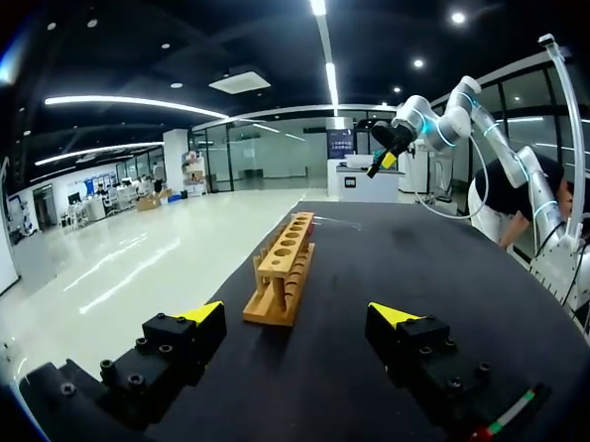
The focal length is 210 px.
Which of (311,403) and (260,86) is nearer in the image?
(311,403)

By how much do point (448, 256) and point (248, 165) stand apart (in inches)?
238.90

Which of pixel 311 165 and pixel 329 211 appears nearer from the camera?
pixel 329 211

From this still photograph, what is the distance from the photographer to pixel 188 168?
5.803 metres

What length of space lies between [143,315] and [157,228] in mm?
2874

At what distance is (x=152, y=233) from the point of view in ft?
11.111

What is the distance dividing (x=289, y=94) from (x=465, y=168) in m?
4.093

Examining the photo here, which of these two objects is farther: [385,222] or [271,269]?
[385,222]

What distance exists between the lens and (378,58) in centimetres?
241.4

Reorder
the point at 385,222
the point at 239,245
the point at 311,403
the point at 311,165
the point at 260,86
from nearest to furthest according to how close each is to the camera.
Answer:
1. the point at 311,403
2. the point at 385,222
3. the point at 239,245
4. the point at 260,86
5. the point at 311,165

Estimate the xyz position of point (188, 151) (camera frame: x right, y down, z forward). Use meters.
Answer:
(-3.447, -2.286, 5.892)

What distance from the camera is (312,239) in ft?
1.826

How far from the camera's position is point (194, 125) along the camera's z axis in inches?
224.51

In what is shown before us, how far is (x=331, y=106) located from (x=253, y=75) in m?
2.797

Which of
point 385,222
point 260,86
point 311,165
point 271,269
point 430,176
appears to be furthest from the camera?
point 311,165

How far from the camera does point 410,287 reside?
0.298 m

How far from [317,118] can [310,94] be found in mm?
1268

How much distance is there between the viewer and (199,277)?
1971 millimetres

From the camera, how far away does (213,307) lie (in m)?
0.096

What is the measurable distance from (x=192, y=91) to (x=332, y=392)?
16.256ft

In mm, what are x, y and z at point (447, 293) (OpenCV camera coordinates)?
(248, 117, 258)

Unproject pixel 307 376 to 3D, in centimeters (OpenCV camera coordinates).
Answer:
(1.1, 15.9, 17.1)

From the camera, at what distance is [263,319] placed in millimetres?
255
